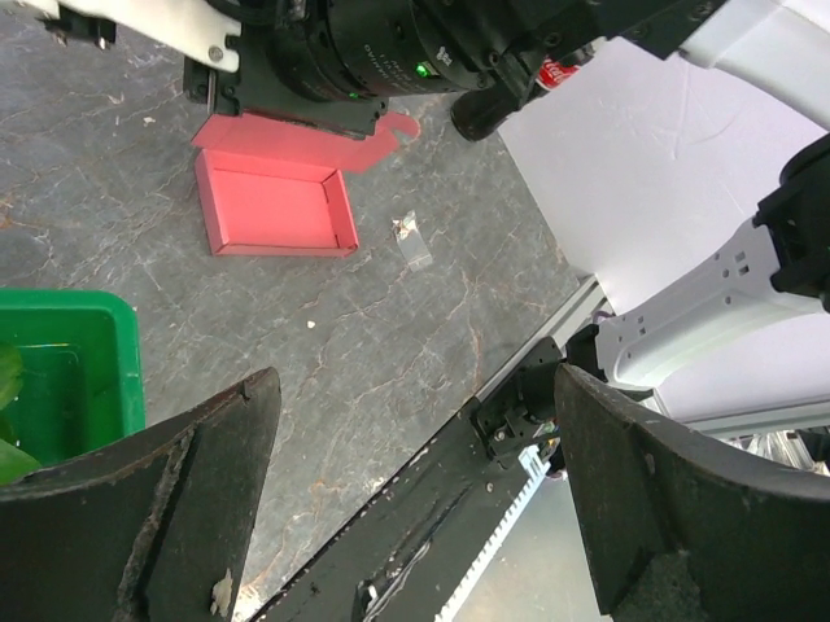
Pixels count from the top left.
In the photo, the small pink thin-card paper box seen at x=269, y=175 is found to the left of the gripper.
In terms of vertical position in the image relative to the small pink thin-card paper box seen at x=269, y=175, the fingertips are further down.
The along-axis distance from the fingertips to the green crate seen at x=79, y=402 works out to 7.4 cm.
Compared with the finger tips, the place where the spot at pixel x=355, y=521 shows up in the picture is lower.
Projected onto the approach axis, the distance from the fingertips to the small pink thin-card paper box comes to 30.1 cm.
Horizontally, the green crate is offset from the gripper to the left.
